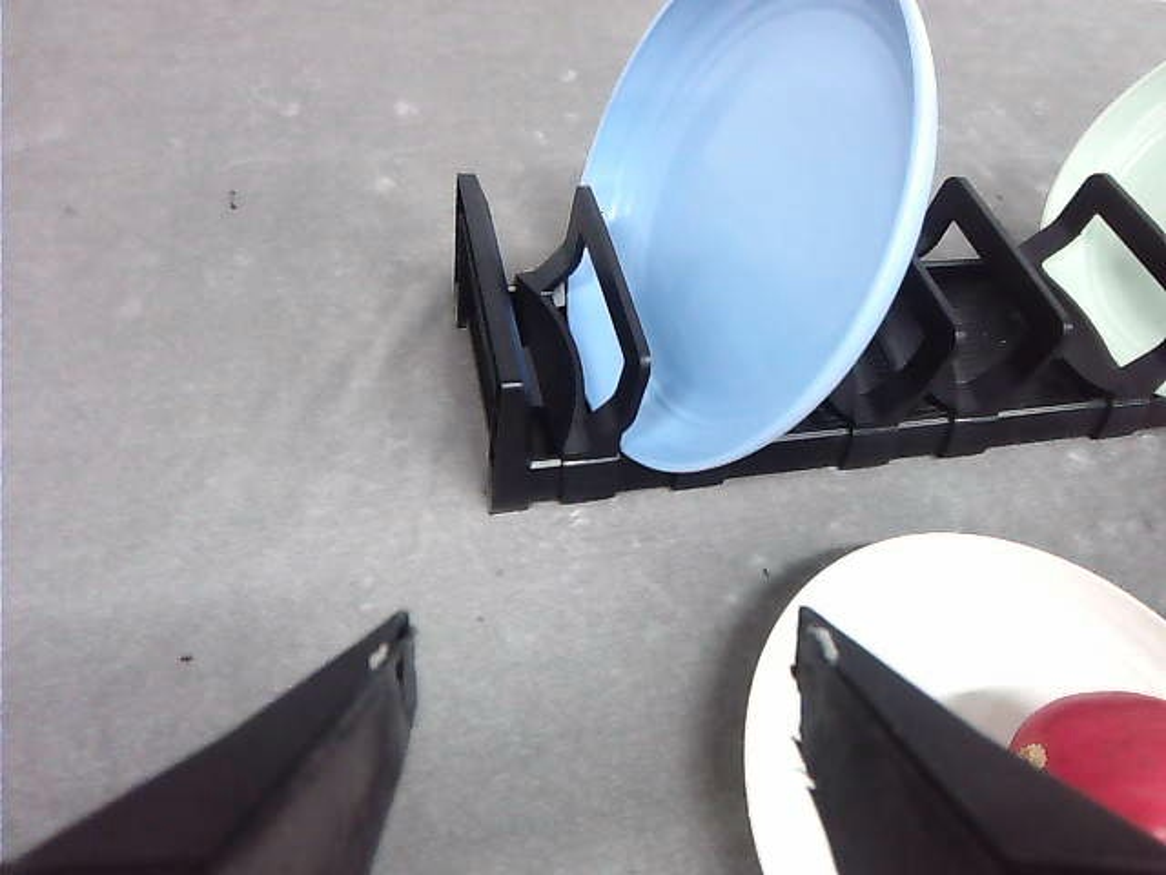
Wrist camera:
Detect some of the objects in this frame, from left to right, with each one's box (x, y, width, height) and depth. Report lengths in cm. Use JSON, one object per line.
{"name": "black dish rack", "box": [454, 175, 712, 337], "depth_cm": 41.4}
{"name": "light blue plate", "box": [568, 0, 370, 472], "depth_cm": 32.1}
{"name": "white plate", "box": [745, 534, 421, 341], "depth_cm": 33.3}
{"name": "red apple", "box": [1009, 693, 157, 149], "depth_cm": 24.3}
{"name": "pale green plate", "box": [1042, 64, 124, 302], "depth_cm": 43.4}

